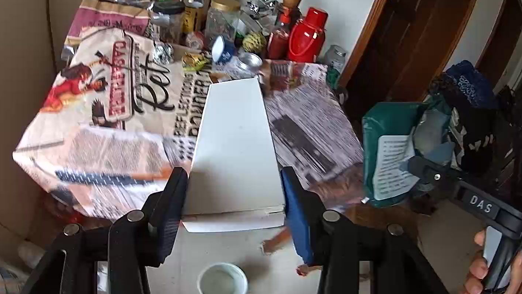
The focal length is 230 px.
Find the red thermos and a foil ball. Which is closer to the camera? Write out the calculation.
Red thermos: pixel (307, 36), depth: about 61.6 cm
Foil ball: pixel (163, 53), depth: about 55.1 cm
Compare the depths: 55.1 < 61.6
Closer: foil ball
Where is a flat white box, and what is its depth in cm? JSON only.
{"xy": [235, 151], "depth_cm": 13.3}
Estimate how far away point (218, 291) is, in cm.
72.4
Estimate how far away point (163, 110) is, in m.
0.46
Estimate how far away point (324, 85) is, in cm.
65.2
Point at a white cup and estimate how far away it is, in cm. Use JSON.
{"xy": [221, 283], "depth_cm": 75.3}
